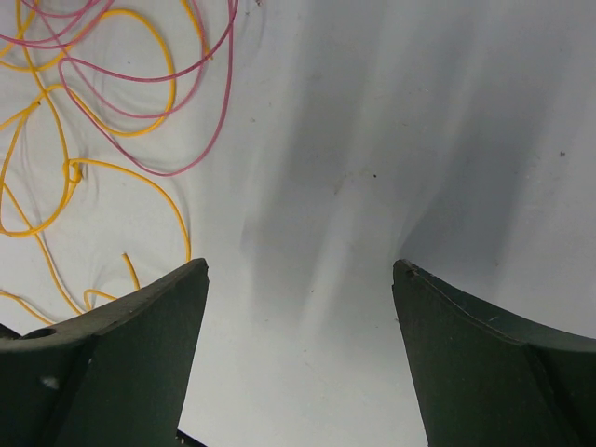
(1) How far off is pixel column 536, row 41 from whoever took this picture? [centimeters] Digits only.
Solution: 11.5
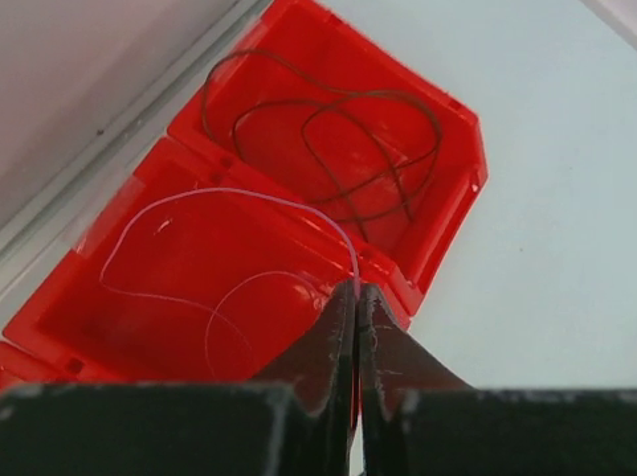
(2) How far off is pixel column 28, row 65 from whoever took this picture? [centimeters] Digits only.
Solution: 27.6
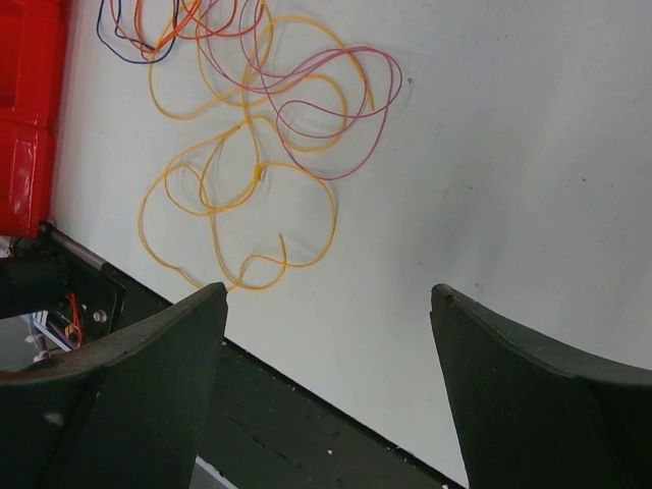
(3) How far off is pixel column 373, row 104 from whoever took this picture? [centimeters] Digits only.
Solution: 28.2
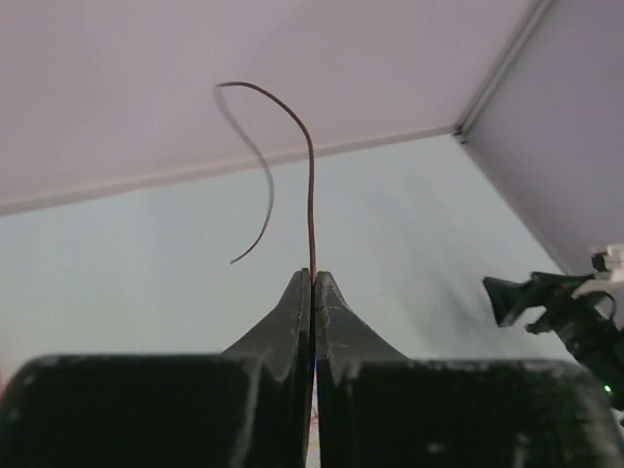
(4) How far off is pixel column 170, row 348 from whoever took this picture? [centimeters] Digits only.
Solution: 57.9
